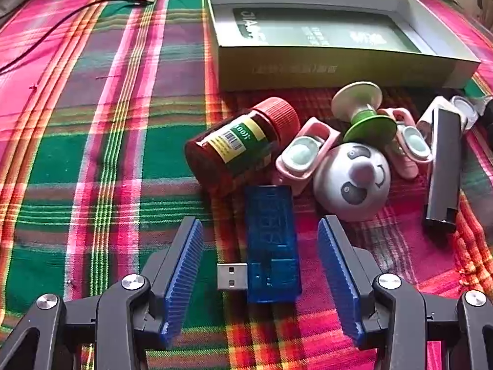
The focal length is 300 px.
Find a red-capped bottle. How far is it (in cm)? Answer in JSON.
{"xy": [230, 151], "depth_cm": 13.3}
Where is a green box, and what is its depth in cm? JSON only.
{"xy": [282, 30], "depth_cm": 26.0}
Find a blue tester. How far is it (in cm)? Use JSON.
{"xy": [268, 275], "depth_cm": 11.4}
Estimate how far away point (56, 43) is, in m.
0.23
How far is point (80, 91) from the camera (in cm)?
19.2
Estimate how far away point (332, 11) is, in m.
0.30
